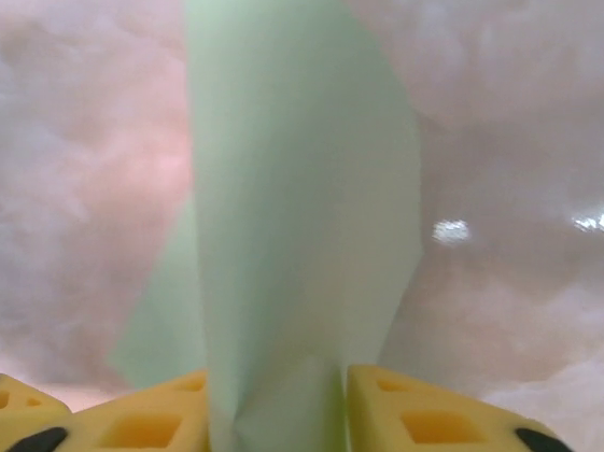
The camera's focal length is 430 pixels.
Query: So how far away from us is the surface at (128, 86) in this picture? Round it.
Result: 17 centimetres.
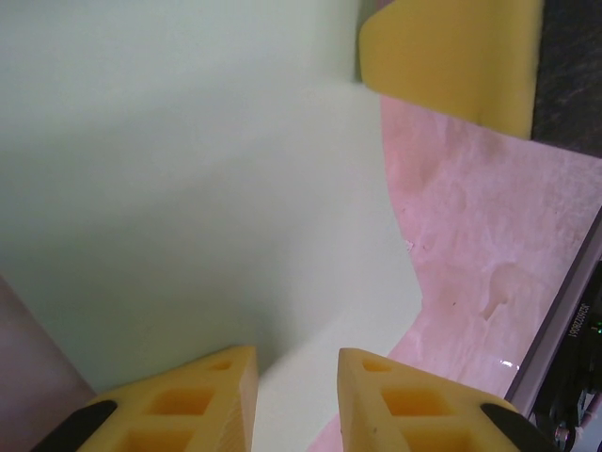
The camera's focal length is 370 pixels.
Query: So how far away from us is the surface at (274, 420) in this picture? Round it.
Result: 10 centimetres.
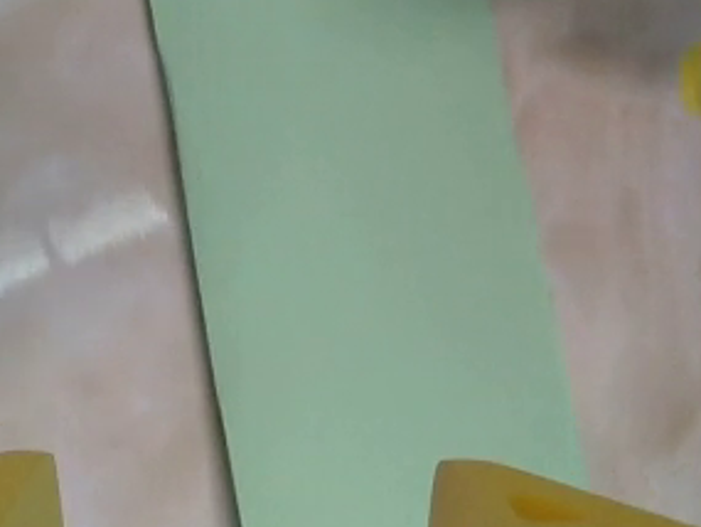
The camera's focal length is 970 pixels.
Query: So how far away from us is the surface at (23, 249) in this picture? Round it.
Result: 15 centimetres.
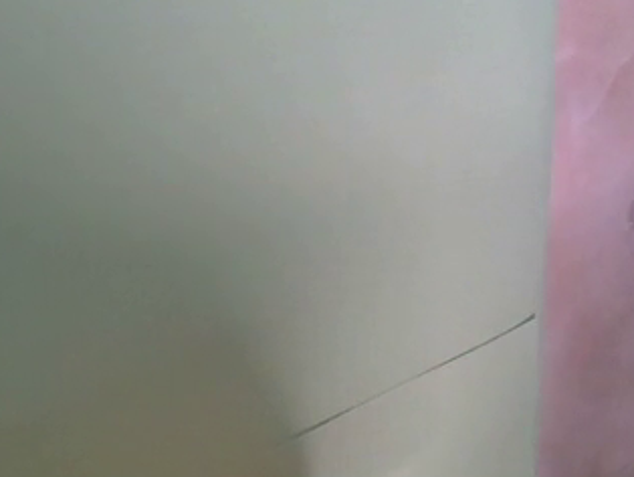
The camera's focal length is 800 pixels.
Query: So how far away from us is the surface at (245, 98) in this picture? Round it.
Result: 8 centimetres.
